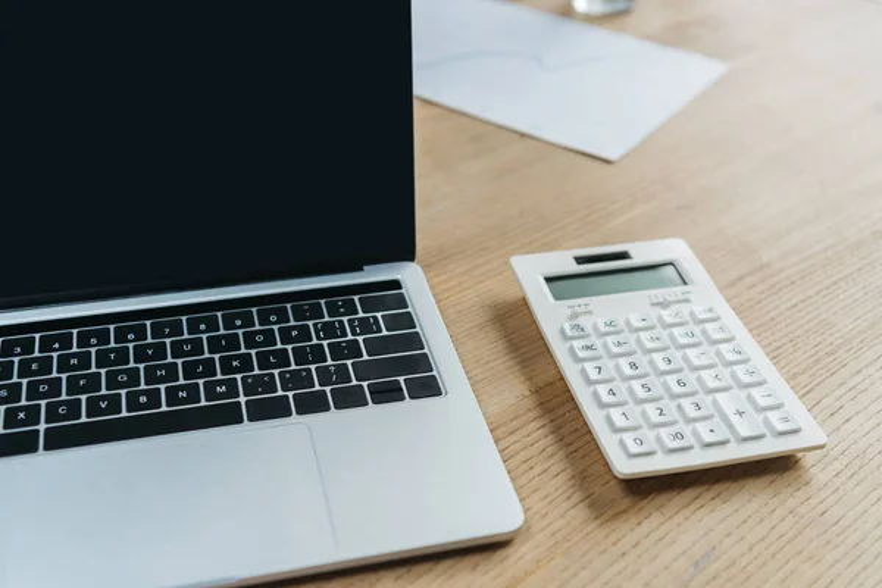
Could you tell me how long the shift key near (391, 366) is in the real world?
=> 38 millimeters
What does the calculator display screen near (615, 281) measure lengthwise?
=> 71 millimeters
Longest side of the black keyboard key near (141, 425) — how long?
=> 93 millimeters
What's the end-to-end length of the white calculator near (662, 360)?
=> 158 millimeters
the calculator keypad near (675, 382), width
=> 76 millimeters
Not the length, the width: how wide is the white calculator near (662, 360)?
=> 93 millimeters
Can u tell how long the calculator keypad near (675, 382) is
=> 122 millimeters
